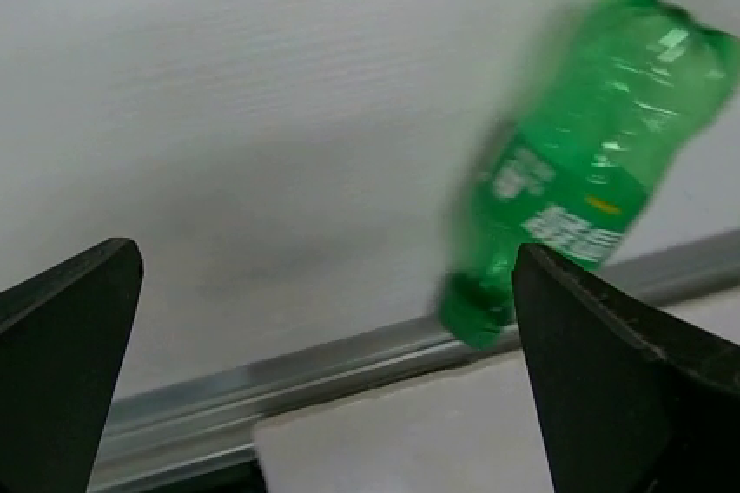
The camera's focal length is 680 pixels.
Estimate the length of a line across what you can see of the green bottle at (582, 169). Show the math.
Real size ~ 15.4 cm
Edge pixels: (469, 343), (686, 12)
Apparent size = sqrt((686 - 469)**2 + (343 - 12)**2) = 396 px
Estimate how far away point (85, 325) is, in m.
0.122
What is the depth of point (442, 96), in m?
0.284
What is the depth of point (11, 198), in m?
0.266
